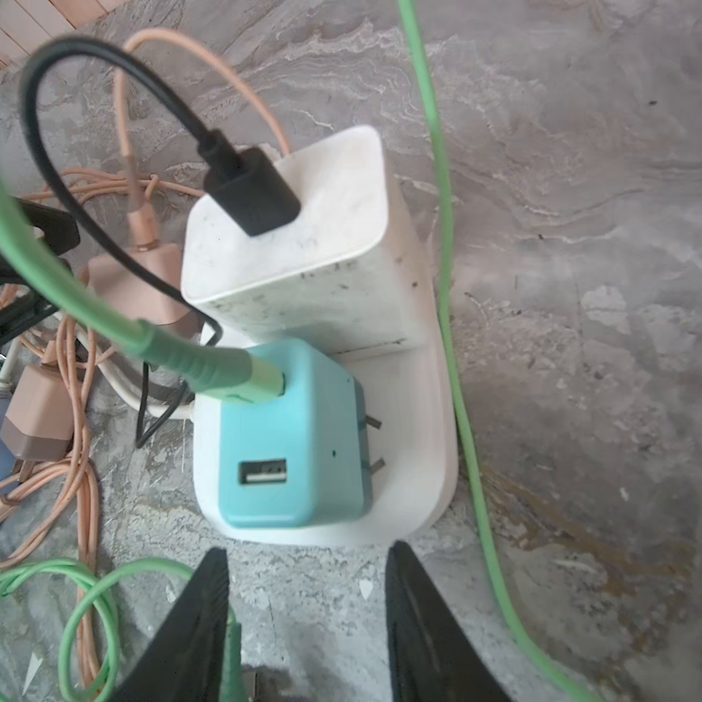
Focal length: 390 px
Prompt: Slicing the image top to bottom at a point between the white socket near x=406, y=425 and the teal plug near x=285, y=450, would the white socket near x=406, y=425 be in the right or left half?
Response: Right.

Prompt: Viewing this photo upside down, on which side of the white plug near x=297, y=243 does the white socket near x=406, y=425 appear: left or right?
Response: Left.

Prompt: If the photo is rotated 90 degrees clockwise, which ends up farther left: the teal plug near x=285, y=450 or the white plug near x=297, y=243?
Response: The teal plug.

